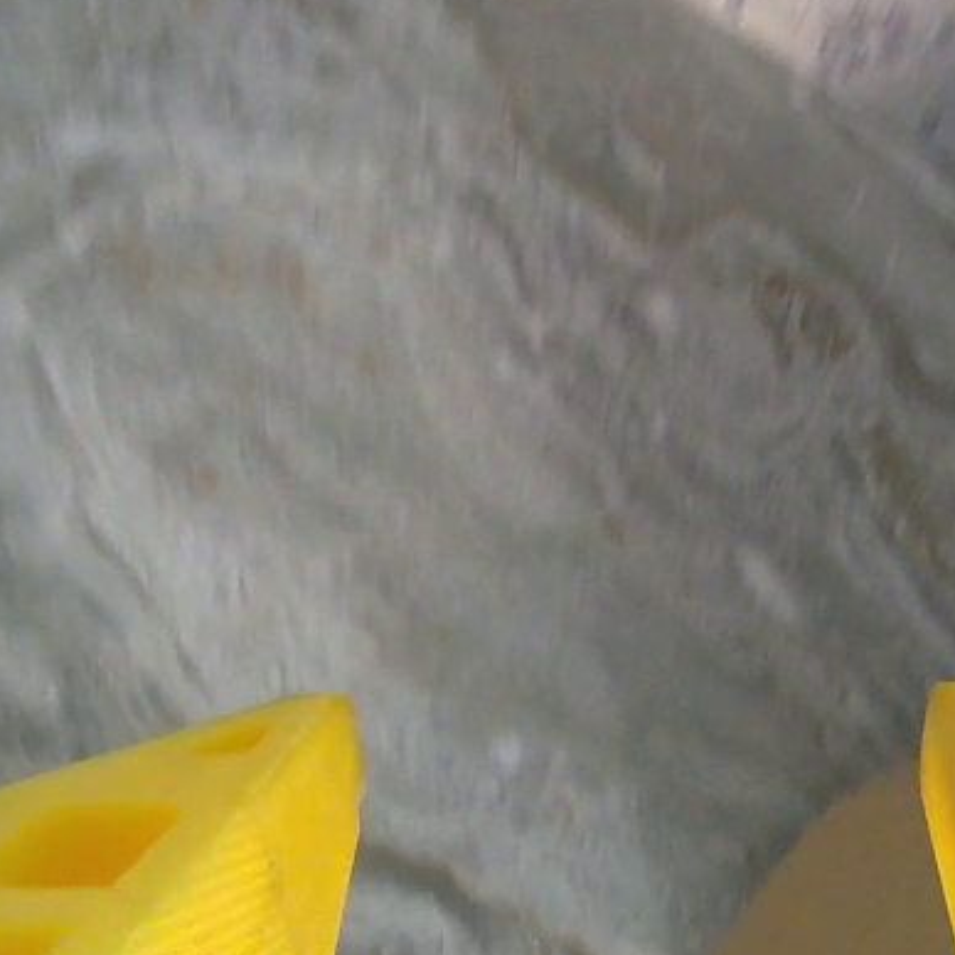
Operator check: the brown cardboard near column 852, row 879 left or right of TCP?
Answer:
right
Give the vertical distance between the gripper's pointing direction and the brown cardboard in the hand-mounted camera view. (Unit: mm) Positive means up.
Answer:
-185
Project the fingertip-to-brown cardboard vector onto the approach axis: how long is it in mm?
Answer:
124
